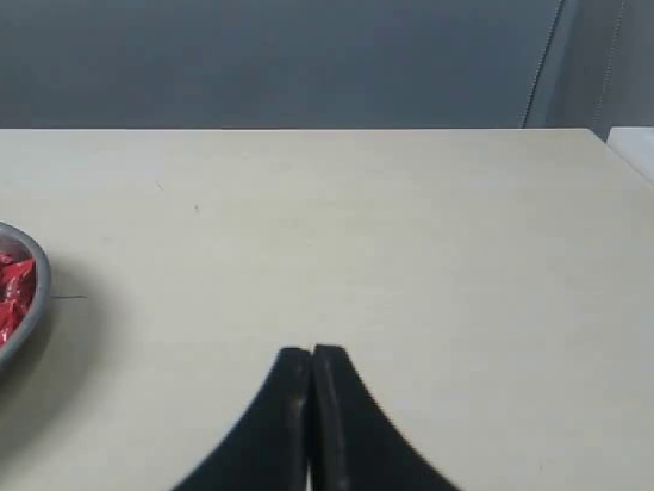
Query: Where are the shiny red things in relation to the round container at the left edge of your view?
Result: The shiny red things are inside the round container.
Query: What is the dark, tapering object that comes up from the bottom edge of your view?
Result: It is your own gripper, with its two fingers close together.
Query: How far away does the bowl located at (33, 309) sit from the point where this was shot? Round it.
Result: 14 inches
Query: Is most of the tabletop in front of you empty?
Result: Yes, most of it is empty.
